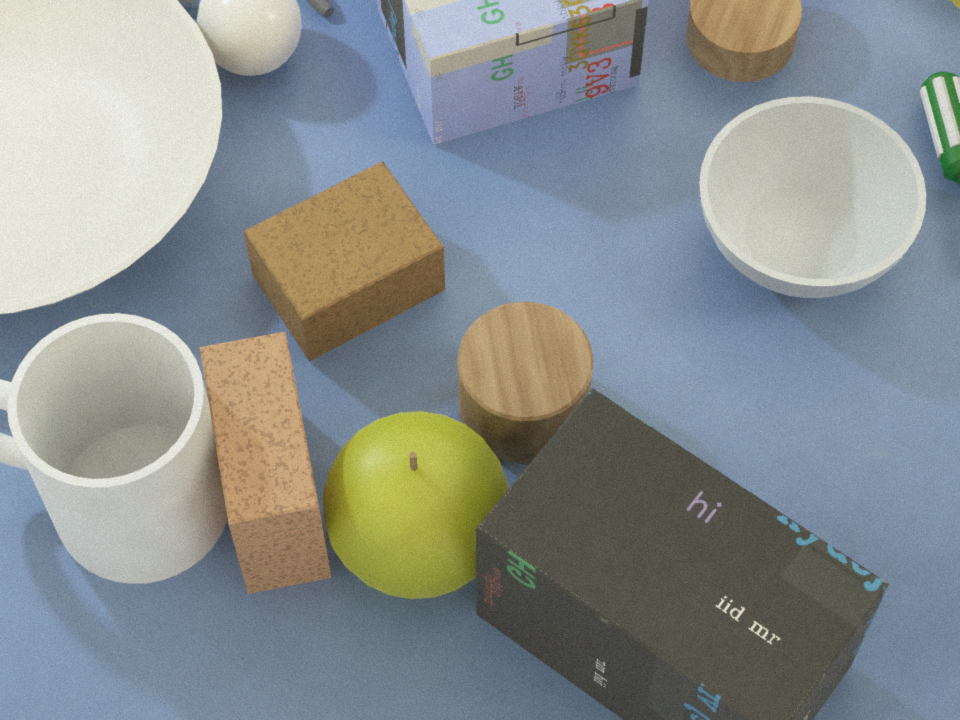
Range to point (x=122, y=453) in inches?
29.9 inches
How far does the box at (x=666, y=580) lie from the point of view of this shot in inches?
25.7 inches
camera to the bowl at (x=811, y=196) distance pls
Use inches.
32.0 inches
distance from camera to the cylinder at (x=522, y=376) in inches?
29.0 inches
